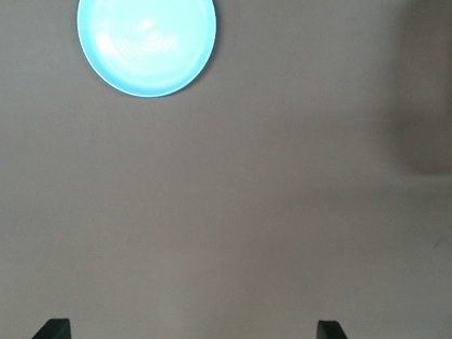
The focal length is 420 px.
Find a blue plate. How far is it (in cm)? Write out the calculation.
Pixel: (145, 10)
Edge pixels: (78, 22), (215, 22)
Apparent span = 215 - 78 = 137 px
Physical span ~ 18.5 cm
Distance = focal length * physical span / apparent span = 420 * 18.5 / 137 = 56.7 cm
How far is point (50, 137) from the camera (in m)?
0.61
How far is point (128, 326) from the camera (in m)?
0.69
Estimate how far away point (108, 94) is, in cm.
59.1
